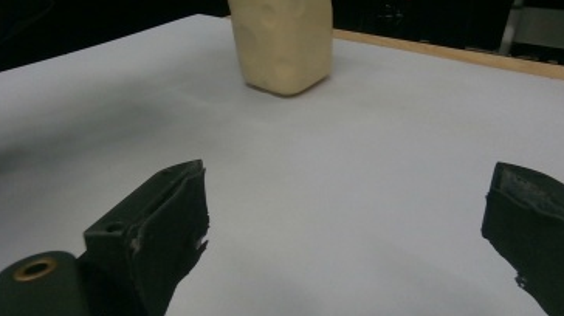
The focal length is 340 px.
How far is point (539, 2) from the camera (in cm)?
139.4
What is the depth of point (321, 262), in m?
0.19
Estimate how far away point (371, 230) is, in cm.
20.6
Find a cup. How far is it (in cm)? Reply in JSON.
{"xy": [282, 34], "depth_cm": 30.4}
